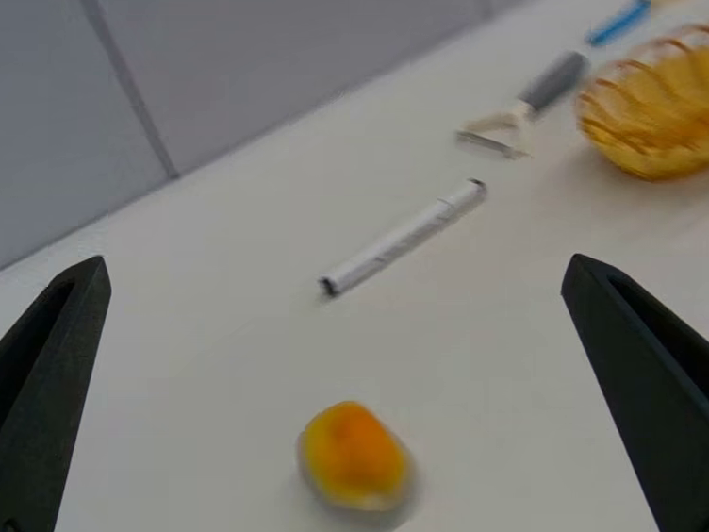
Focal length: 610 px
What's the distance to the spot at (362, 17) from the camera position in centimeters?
About 65.1 centimeters
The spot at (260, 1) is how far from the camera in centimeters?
About 58.3 centimeters
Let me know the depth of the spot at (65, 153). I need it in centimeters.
About 55.4 centimeters
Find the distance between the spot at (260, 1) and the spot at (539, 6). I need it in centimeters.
About 32.8 centimeters
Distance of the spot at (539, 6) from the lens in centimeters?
About 72.0 centimeters
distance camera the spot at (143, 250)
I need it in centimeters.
About 54.3 centimeters
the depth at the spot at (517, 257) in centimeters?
About 43.9 centimeters
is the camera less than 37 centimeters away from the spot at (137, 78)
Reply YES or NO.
NO
